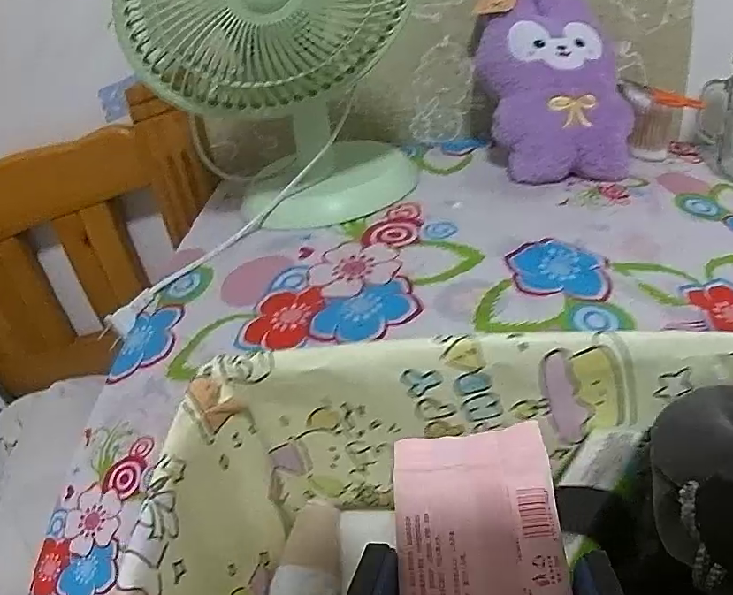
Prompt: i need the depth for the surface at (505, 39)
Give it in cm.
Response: 47.4 cm.

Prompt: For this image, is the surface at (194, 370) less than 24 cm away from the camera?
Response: No.

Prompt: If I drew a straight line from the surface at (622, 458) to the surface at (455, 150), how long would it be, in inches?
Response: 19.0 in.

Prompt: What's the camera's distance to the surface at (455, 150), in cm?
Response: 58.1 cm.

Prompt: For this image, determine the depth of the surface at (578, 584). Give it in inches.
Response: 3.8 in.

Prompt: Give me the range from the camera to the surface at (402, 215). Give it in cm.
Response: 46.6 cm.

